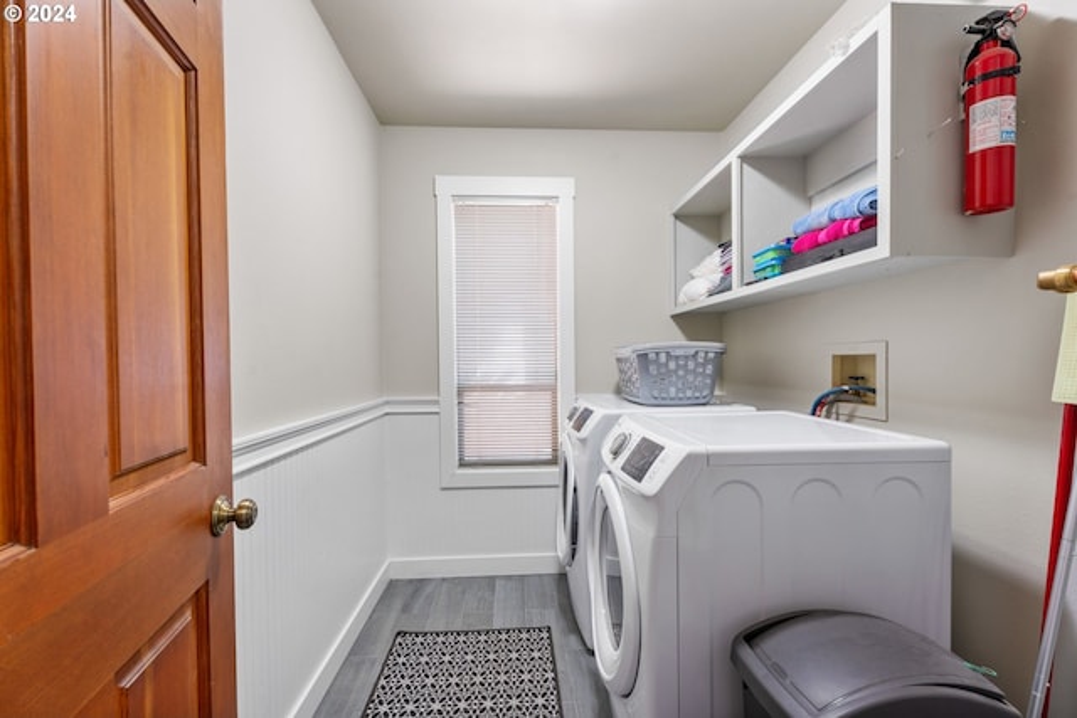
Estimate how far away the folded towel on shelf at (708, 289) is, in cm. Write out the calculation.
Edges: (678, 293), (731, 283)
Physical size ≈ 24.7 cm
Apparent size = √((731 - 678)² + (293 - 283)²) = 54 px
Focal length ≈ 470 px
Depth = focal length · physical size / apparent size = 470 · 24.7 / 54 = 215.0 cm
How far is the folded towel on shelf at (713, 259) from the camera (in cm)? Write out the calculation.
Edges: (690, 270), (730, 270)
Physical size ≈ 17.6 cm
Apparent size = 730 - 690 = 40 px
Depth = focal length · physical size / apparent size = 470 · 17.6 / 40 = 206.8 cm
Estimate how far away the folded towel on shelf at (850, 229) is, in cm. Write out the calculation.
Edges: (818, 238), (877, 217)
Physical size ≈ 16.5 cm
Apparent size = √((877 - 818)² + (238 - 217)²) = 63 px
Depth = focal length · physical size / apparent size = 470 · 16.5 / 63 = 123.1 cm
